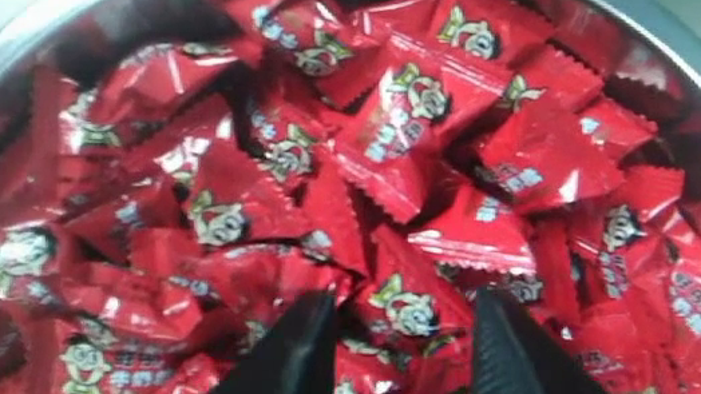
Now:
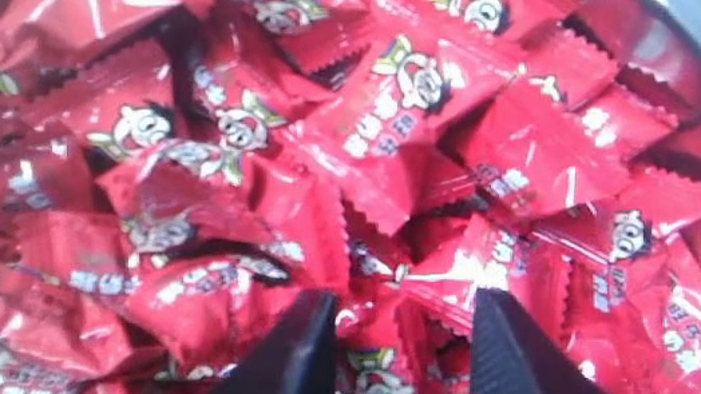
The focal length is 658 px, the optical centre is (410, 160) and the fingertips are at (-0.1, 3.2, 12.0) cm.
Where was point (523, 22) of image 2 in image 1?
[512, 48]
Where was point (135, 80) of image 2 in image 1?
[206, 127]
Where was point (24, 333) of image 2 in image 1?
[119, 313]
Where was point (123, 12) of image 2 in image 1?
[196, 71]
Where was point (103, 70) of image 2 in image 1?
[182, 121]
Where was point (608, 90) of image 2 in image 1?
[595, 100]
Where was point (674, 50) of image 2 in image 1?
[656, 61]
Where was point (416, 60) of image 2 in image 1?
[423, 82]
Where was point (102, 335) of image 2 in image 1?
[180, 310]
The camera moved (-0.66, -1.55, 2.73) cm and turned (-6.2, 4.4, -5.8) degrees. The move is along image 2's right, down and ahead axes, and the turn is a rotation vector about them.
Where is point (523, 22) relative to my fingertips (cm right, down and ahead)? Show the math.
Match in image 1: (512, 48)
Lens distortion: small
Corrected for the turn = (512, 48) rotated by (6.2, -4.4, 5.8) degrees = (477, -17)
Disparity in x = 477 - 523 = -46 px
Pixels from centre = 477 - 410 = 67 px
Depth = (focal length * move right - pixels from centre * move ahead) / disparity = (658 * (-0.66) - 67 * 2.73) / (-46) = (-434.28 - 182.91) / (-46) = -617.19 / (-46) = 13.4 cm
Right of the camera = (x - centre x) * depth / focal length = (523 - 410) * 13.4 / 658 = 2.3 cm
Down from the camera = (y - centre y) * depth / focal length = (22 - 160) * 13.4 / 658 = -2.8 cm
From the fingertips = (right, down, depth) - fingertips = (2.3, -2.8, 13.4) - (-0.1, 3.2, 12.0) = (2.4, -6.0, 1.4) cm
Would the fingertips close on that exact spot? no
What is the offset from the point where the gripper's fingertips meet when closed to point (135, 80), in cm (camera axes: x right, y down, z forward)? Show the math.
Match in image 1: (206, 127)
Lens distortion: small
Corrected for the turn = (206, 127) rotated by (6.2, -4.4, 5.8) degrees = (154, 29)
Disparity in y = 29 - 80 = -51 px
Pixels from centre = 29 - 160 = -131 px
Depth = (focal length * move down - pixels from centre * move ahead) / disparity = (658 * (-1.55) - (-131) * 2.73) / (-51) = (-1019.9 - (-357.63)) / (-51) = -662.27 / (-51) = 13.0 cm
Right of the camera = (x - centre x) * depth / focal length = (135 - 410) * 13.0 / 658 = -5.4 cm
Down from the camera = (y - centre y) * depth / focal length = (80 - 160) * 13.0 / 658 = -1.6 cm
From the fingertips = (right, down, depth) - fingertips = (-5.4, -1.6, 13.0) - (-0.1, 3.2, 12.0) = (-5.3, -4.8, 1.0) cm
Would the fingertips close on that exact spot? no
